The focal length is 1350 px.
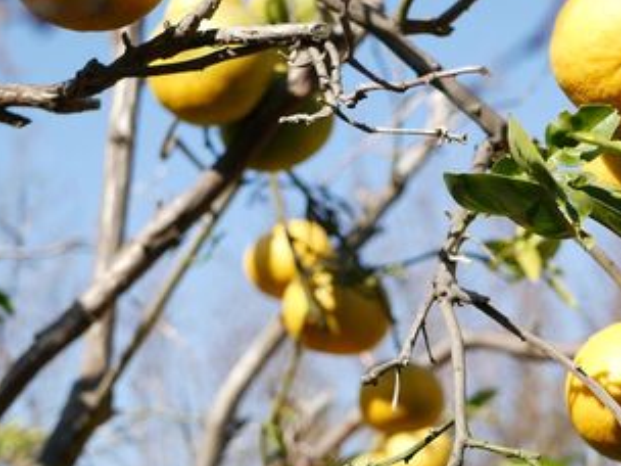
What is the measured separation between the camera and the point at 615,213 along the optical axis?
1.89 ft

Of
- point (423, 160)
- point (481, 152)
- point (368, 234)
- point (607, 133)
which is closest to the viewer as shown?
point (607, 133)

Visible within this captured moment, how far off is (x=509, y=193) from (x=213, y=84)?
1.63 ft

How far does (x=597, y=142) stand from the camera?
0.62m

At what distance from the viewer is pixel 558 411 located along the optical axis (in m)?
6.97

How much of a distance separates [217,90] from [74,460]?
0.50 meters

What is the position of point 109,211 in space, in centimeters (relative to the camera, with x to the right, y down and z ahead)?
(-24, -3, 164)

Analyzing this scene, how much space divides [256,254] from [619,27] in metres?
0.78

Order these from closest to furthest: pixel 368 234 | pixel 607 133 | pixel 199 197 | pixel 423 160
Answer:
pixel 607 133
pixel 199 197
pixel 368 234
pixel 423 160

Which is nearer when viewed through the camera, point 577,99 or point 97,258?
point 577,99

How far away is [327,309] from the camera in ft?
4.23

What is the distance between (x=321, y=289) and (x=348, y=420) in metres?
0.62

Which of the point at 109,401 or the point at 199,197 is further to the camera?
the point at 109,401

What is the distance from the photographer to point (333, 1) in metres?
0.74

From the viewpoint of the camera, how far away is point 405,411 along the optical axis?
1.34 meters

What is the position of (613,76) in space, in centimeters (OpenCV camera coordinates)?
(16, -8, 70)

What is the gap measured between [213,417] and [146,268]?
70cm

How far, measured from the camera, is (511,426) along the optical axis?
6856 mm

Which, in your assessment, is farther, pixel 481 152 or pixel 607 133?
pixel 481 152

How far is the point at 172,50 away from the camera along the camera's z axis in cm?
64

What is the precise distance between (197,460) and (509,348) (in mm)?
461

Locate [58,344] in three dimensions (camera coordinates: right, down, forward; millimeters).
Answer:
(-227, 100, 1216)

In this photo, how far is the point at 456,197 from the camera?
0.61 metres
